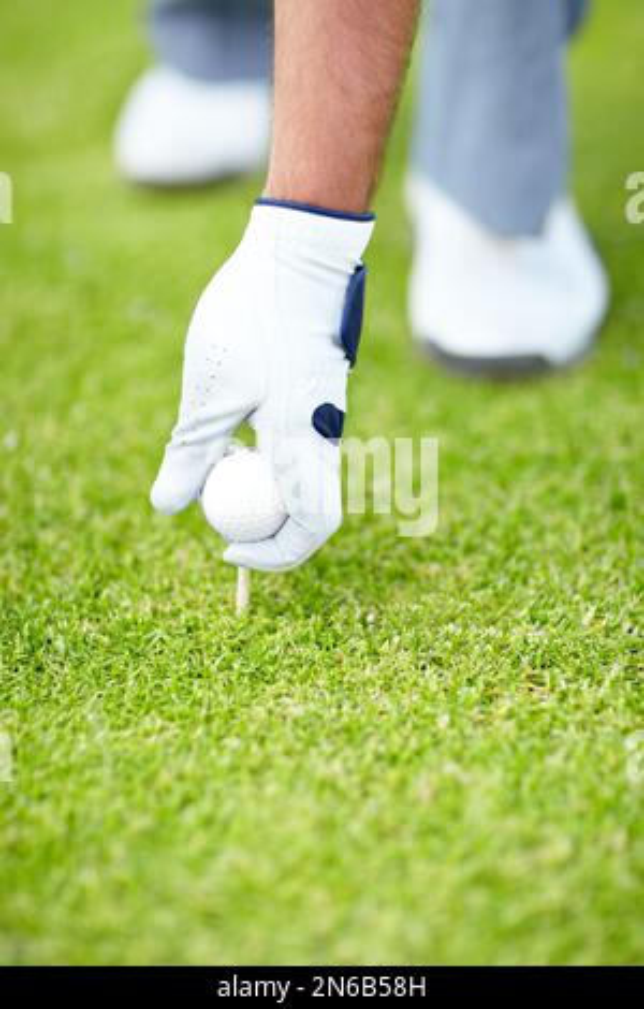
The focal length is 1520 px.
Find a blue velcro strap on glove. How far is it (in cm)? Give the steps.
Location: (353, 314)
Edges: (350, 363), (361, 265)
Size in the image = sqrt((361 - 350)**2 + (363 - 265)**2) = 99 px
Real size ~ 4.5 cm
Distance from the camera = focal length * real size / size in the image = 1520 * 4.5 / 99 = 69.1 cm
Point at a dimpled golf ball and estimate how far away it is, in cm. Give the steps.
Location: (243, 499)
Edges: (235, 451), (250, 542)
Size in the image = sqrt((250 - 235)**2 + (542 - 451)**2) = 92 px
Real size ~ 4.1 cm
Distance from the camera = focal length * real size / size in the image = 1520 * 4.1 / 92 = 67.7 cm
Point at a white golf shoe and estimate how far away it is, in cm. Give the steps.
Location: (503, 288)
Edges: (415, 256), (599, 325)
Size in the image = sqrt((599 - 415)**2 + (325 - 256)**2) = 197 px
Real size ~ 12.7 cm
Distance from the camera = focal length * real size / size in the image = 1520 * 12.7 / 197 = 98.0 cm
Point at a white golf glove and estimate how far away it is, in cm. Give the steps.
Location: (275, 372)
Edges: (241, 565), (301, 209)
Size in the image = sqrt((301 - 241)**2 + (565 - 209)**2) = 361 px
Real size ~ 16.0 cm
Distance from the camera = focal length * real size / size in the image = 1520 * 16.0 / 361 = 67.4 cm
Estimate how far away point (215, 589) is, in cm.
75.4
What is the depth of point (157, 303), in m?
1.068
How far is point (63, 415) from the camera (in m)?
0.917
